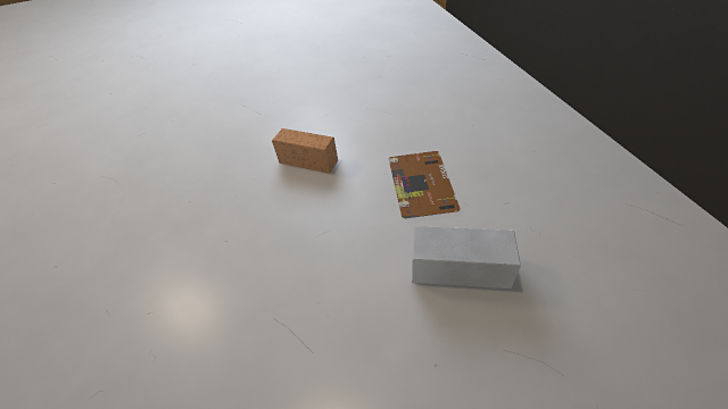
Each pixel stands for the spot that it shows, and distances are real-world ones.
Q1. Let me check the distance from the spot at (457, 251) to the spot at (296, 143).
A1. 7.7 inches

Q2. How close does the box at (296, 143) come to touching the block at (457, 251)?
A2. 5.0 inches

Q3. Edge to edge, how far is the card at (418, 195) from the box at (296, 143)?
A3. 2.1 inches

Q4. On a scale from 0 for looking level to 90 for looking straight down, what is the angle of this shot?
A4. 48 degrees

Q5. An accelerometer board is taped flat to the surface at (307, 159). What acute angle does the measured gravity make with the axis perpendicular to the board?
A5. 90 degrees

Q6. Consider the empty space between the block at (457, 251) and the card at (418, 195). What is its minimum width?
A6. 1.4 inches

